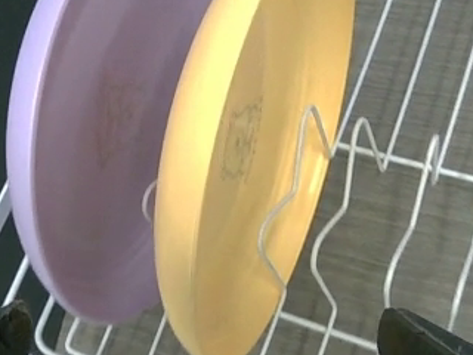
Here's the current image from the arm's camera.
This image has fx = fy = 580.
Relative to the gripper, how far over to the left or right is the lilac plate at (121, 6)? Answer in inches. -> left by 1.5 inches
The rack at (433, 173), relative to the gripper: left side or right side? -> right
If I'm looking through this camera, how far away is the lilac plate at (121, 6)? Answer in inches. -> 9.5 inches
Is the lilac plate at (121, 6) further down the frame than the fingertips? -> no
